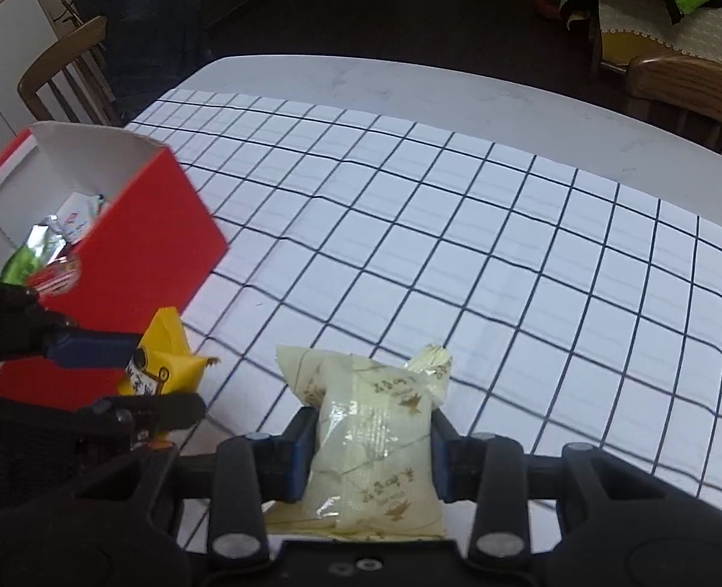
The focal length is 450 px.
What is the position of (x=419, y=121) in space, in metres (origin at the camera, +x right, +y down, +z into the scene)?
(0.055, -0.162, 0.398)

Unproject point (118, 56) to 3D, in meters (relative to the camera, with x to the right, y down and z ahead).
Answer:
(-0.655, -0.649, 0.961)

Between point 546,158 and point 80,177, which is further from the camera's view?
point 80,177

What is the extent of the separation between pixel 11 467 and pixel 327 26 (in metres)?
2.524

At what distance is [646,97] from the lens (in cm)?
44.7

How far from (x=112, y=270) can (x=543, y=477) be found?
0.858ft

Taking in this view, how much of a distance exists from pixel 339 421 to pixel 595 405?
188mm

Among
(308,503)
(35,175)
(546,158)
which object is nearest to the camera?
(308,503)

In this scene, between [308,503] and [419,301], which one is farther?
[419,301]

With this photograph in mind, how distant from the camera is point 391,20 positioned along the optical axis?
2.046 meters

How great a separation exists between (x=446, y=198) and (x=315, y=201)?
10.5 cm

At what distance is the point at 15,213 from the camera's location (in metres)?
0.381

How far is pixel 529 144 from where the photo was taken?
14.23 inches

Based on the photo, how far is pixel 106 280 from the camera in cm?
24.8

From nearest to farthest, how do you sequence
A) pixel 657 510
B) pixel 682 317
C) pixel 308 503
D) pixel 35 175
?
pixel 657 510 → pixel 308 503 → pixel 682 317 → pixel 35 175

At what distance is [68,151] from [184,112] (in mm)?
163

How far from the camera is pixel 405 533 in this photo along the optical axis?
4.29 inches

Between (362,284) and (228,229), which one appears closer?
(362,284)

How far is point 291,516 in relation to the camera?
0.359 feet

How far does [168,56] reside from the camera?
1010 mm

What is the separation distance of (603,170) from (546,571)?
36.8 cm

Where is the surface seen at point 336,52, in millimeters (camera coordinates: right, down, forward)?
(-122, -1155, 1922)

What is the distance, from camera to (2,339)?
0.142m
